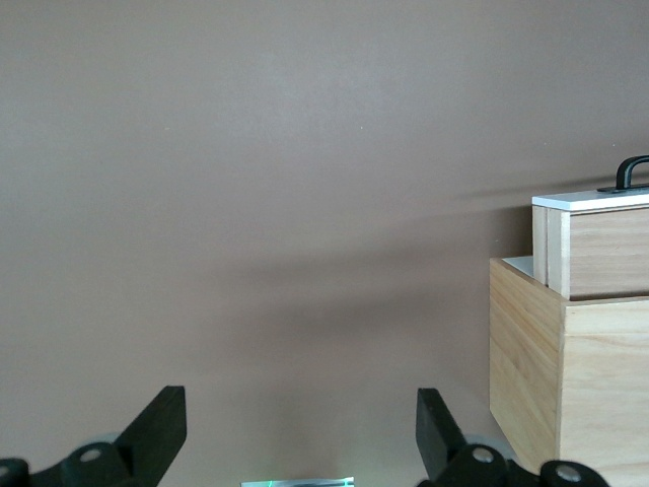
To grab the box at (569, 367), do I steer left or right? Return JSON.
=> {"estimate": "right"}
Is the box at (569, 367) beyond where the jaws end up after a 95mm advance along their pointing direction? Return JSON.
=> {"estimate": true}
